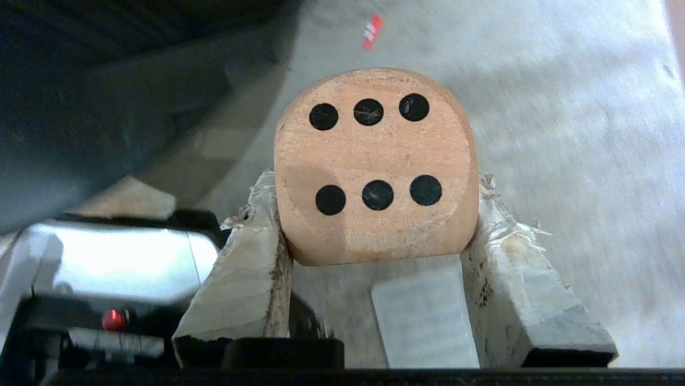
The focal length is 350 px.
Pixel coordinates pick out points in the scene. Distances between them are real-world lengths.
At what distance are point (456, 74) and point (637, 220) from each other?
16.89 inches

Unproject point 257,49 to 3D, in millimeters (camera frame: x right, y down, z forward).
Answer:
(-167, -287, 676)

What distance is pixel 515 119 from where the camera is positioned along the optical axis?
0.643 meters

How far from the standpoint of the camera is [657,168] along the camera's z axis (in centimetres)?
62.5

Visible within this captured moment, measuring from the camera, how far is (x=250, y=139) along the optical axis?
679mm

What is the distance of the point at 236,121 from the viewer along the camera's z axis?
26.84 inches

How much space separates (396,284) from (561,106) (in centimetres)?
45.7

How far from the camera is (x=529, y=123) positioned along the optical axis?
0.641 metres

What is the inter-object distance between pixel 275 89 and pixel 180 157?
0.770ft

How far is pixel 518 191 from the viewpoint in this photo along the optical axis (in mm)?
640

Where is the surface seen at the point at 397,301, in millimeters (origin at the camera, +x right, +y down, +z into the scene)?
(105, 201, 652)

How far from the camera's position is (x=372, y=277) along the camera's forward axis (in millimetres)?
658

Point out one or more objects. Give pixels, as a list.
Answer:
- beige die [374,160]

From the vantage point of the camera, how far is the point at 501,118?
0.644m

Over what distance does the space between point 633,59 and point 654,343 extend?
52.3cm
